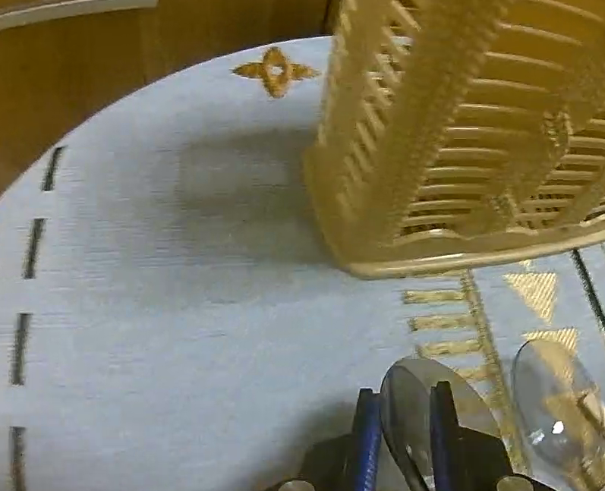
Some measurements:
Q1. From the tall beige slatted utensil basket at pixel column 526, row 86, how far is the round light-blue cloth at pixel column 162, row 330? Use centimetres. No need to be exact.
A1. ~13 cm

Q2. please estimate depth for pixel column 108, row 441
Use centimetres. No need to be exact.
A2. ~13 cm

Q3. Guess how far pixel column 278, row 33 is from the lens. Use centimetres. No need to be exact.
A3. ~27 cm

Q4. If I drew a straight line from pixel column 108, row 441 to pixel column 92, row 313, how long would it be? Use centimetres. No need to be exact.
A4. ~4 cm

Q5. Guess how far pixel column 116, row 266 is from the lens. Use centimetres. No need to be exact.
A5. ~16 cm

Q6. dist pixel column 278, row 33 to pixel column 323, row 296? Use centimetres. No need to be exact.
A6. ~19 cm

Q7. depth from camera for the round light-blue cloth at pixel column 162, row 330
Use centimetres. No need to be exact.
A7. ~15 cm

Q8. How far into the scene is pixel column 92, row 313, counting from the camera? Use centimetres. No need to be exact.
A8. ~15 cm

